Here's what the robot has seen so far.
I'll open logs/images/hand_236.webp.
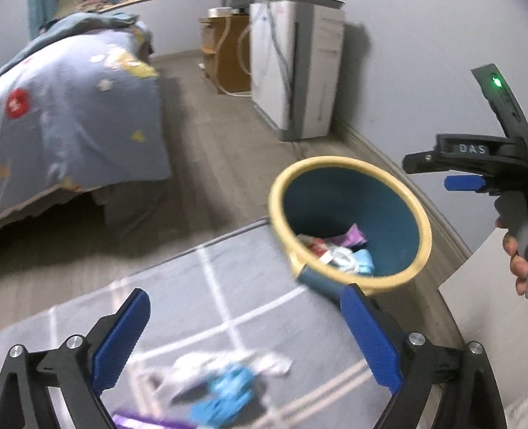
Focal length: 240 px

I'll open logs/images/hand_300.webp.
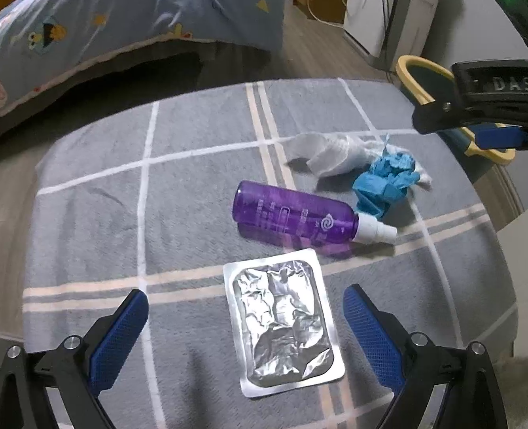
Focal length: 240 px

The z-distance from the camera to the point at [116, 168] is 210 mm.
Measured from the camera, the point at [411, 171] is 175 mm away.
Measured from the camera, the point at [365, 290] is 166 mm away.
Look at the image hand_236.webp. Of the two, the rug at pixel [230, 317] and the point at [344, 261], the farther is the point at [344, 261].
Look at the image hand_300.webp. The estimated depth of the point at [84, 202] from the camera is 190 mm.
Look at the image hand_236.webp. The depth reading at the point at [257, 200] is 716 mm.
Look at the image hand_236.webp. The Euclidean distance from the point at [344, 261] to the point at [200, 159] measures 622 mm.
